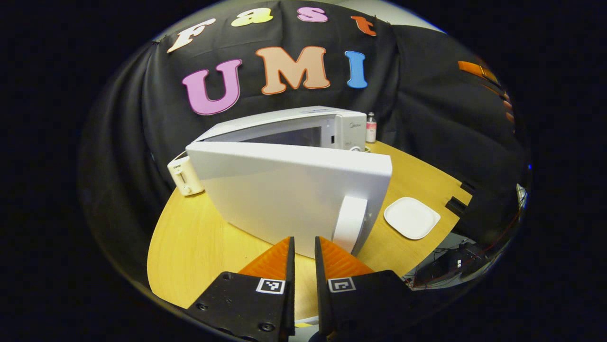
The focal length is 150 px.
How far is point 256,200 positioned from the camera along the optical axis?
7.64 inches

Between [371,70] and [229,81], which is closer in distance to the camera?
[229,81]

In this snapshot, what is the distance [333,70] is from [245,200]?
776mm

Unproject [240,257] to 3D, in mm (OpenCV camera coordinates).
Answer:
(-130, 198, 251)

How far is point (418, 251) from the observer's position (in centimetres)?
20.2

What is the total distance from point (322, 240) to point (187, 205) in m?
0.50

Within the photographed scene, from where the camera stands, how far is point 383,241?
0.25 meters

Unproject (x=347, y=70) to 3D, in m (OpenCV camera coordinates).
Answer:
(0.233, -0.619, 0.602)

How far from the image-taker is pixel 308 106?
677mm

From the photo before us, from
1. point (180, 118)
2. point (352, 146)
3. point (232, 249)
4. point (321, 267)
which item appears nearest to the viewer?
point (321, 267)

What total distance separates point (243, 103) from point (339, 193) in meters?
0.67

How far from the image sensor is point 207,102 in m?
0.53

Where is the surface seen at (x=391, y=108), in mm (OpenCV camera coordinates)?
(593, -495, 804)

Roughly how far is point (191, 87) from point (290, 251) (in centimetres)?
81.8

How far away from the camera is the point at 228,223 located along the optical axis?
33.9cm

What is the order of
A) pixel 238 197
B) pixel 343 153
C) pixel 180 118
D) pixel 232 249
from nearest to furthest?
pixel 343 153 → pixel 238 197 → pixel 232 249 → pixel 180 118

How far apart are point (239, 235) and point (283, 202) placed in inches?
8.87

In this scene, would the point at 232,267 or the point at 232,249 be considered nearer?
the point at 232,267

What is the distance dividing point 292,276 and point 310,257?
0.648ft

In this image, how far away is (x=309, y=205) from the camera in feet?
0.50

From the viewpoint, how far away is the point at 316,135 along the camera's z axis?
0.38 metres

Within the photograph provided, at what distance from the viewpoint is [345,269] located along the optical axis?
3.16 inches

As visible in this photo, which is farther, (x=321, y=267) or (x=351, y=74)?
(x=351, y=74)
